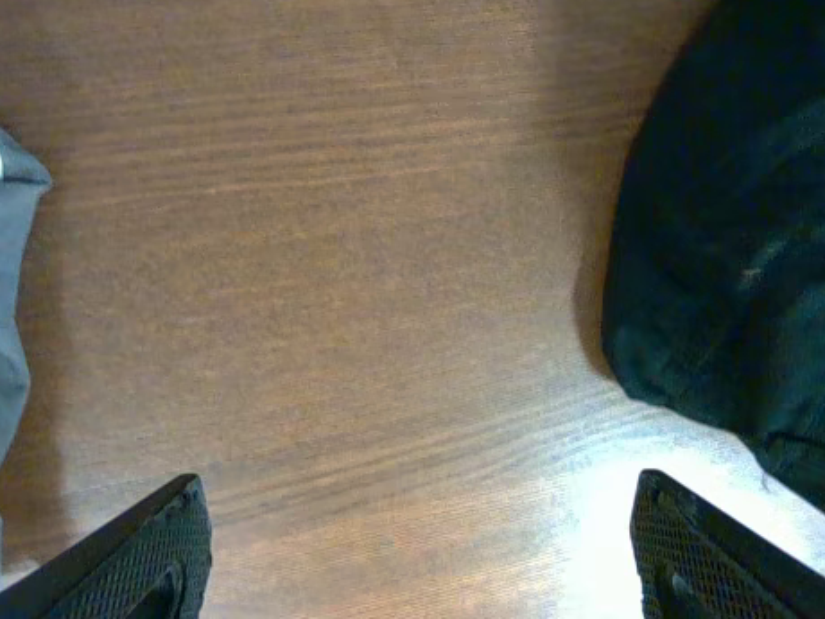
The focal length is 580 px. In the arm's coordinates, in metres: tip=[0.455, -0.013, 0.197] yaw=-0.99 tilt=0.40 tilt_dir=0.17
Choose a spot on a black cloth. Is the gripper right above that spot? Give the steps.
Black cloth: pixel (804, 270)
Where the gripper would land: (355, 325)
Offset right in the image ~ 0.222 m
Offset up in the image ~ 0.032 m
Image right, in the arm's axes = (cos(yaw), sin(yaw)) = (cos(-0.99), sin(-0.99)) = (0.549, -0.836)
Image up, in the arm's axes = (-sin(yaw), cos(yaw)) = (0.836, 0.549)
Move = offset right * image right + offset up * image up = 0.222 * (0.549, -0.836) + 0.032 * (0.836, 0.549) = (0.149, -0.168) m
New position = tip + move = (0.455, -0.013) + (0.149, -0.168) = (0.604, -0.181) m
Distance to move = sqrt(0.149**2 + (-0.168)**2) = 0.225 m
Lined up (within 0.02 m)? 0.225 >= 0.02, so no
